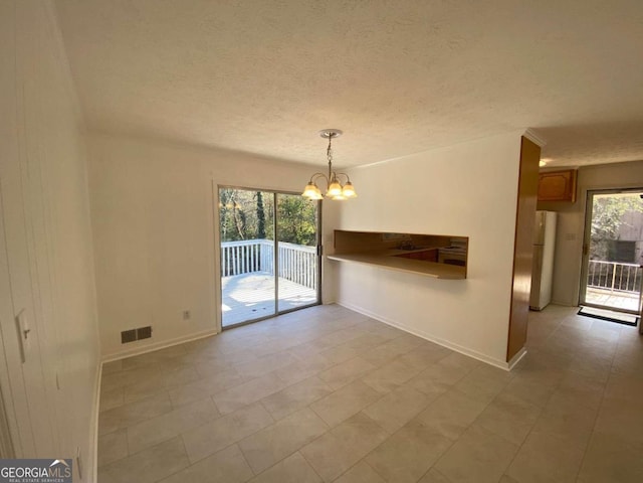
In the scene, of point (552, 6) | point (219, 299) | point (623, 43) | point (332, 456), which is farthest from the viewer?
point (219, 299)

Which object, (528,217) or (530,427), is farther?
(528,217)

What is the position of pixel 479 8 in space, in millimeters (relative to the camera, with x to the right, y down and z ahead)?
(661, -972, 1118)

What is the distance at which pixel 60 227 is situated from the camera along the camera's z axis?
131 centimetres

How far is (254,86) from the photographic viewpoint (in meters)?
1.78

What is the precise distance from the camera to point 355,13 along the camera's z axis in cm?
114

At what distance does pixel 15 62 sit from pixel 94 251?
2.57 m

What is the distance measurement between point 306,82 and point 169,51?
77 cm

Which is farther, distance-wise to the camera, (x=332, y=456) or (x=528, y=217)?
(x=528, y=217)

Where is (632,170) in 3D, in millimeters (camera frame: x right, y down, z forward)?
(4763, -1085, 4098)

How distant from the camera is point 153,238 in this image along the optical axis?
3.11 m

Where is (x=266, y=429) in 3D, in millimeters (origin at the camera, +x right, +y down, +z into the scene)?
(-410, 1402, 2002)

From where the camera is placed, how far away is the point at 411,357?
3.05 metres

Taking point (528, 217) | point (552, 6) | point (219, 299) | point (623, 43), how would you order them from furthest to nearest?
point (219, 299) > point (528, 217) > point (623, 43) > point (552, 6)

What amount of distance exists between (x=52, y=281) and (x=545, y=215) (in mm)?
6016

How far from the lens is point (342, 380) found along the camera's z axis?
260 cm

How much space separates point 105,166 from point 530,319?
610 centimetres

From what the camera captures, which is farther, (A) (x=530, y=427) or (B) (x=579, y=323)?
(B) (x=579, y=323)

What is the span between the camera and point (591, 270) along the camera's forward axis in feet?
15.8

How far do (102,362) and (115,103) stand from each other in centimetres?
260

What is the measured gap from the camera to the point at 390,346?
3309 millimetres

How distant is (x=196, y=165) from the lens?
131 inches

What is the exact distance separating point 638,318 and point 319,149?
547 cm
